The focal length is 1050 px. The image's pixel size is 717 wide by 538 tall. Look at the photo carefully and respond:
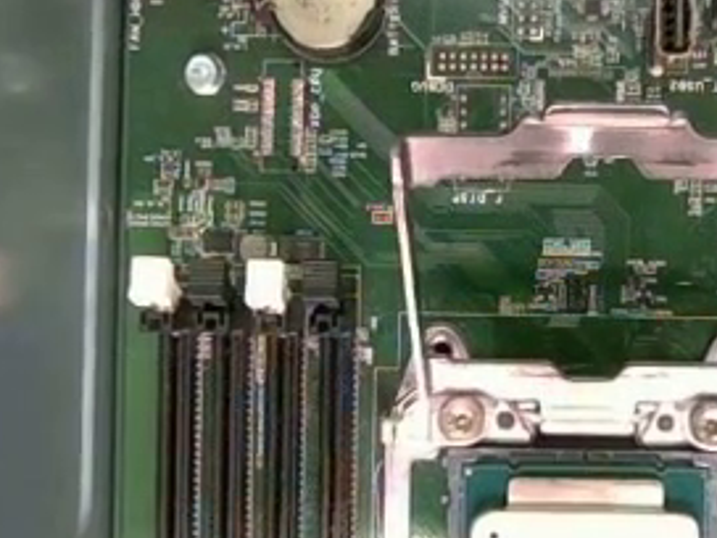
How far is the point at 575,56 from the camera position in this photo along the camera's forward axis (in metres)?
0.195

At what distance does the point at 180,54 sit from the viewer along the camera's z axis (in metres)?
0.209

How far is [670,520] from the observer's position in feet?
0.602

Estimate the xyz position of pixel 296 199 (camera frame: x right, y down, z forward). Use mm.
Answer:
(-11, -13, 205)

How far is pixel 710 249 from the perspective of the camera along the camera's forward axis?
0.190 m

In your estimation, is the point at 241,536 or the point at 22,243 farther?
the point at 241,536

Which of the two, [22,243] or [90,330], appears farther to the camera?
[90,330]

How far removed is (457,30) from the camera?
0.653ft

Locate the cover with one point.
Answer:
(599,149)

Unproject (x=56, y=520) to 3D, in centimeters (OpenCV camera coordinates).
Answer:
(-5.2, 4.4, 19.5)

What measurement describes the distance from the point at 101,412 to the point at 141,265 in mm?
34

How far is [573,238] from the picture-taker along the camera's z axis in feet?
0.639

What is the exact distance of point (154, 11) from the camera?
210mm

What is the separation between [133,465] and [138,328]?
26 millimetres

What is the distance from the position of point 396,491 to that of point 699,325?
0.214 feet

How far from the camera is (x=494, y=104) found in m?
0.198

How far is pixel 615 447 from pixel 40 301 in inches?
4.10
